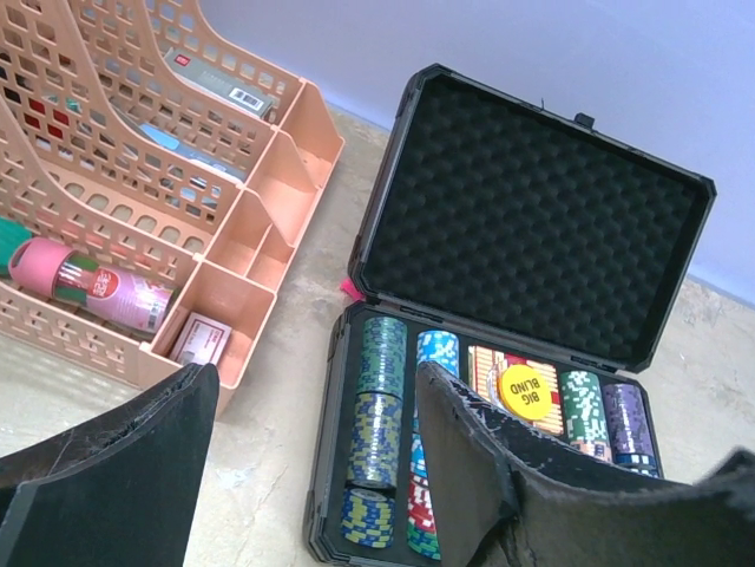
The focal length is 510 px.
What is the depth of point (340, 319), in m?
0.457
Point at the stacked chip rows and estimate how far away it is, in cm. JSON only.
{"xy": [380, 403], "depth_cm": 39.4}
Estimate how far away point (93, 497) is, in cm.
7.4
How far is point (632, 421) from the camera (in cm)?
47.4
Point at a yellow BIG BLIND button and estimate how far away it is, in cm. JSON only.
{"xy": [524, 388], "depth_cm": 43.7}
